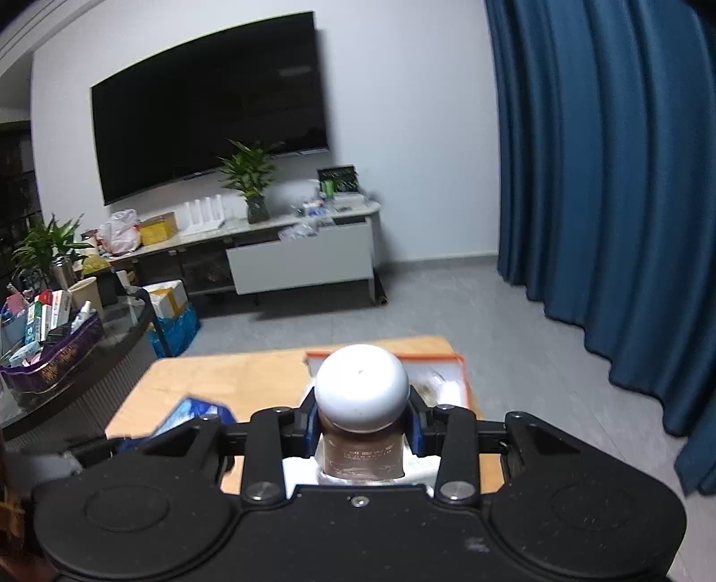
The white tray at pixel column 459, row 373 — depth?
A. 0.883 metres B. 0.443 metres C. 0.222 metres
B.
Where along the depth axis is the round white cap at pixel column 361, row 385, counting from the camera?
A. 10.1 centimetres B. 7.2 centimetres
A.
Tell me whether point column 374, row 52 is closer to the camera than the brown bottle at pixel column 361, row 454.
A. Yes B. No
B.
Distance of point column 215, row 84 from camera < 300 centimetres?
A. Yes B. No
A.
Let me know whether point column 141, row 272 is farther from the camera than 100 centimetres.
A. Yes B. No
A.
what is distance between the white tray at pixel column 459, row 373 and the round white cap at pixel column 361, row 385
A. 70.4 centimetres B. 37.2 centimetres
B.
